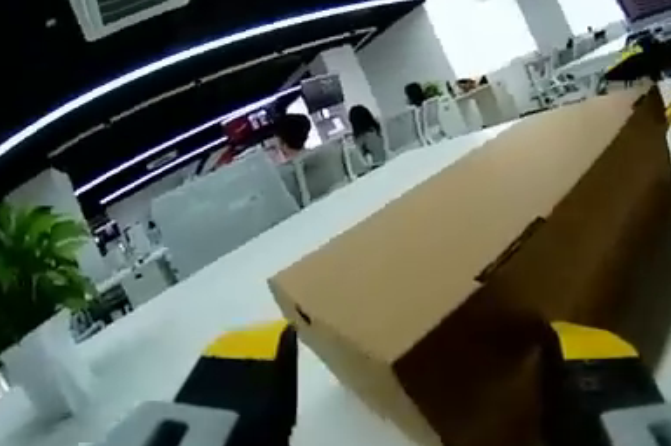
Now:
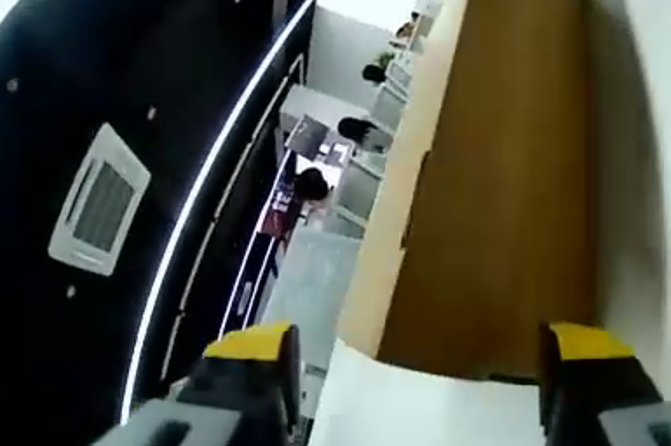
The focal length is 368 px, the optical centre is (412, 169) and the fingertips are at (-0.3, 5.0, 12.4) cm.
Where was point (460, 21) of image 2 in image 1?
[601, 147]
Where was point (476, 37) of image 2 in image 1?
[603, 167]
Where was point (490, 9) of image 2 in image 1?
[622, 154]
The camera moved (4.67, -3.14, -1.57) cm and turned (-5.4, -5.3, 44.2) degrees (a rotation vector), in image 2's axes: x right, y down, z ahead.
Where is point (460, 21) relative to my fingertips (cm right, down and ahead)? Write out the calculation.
In image 1: (601, 147)
Lens distortion: too large to triangulate
Depth by eye ≈ 18.1 cm
Right of the camera ≈ 2.5 cm
Down from the camera ≈ -7.8 cm
Offset = (right, down, depth) - fingertips = (2.5, -7.8, 18.1) - (-0.3, 5.0, 12.4) = (2.8, -12.8, 5.7) cm
Between the fingers? no
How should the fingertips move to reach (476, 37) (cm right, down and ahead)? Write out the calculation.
In image 1: (603, 167)
Lens distortion: too large to triangulate
Depth by eye ≈ 18.0 cm
Right of the camera ≈ 3.3 cm
Down from the camera ≈ -6.8 cm
Offset = (right, down, depth) - fingertips = (3.3, -6.8, 18.0) - (-0.3, 5.0, 12.4) = (3.6, -11.8, 5.6) cm
Between the fingers? no
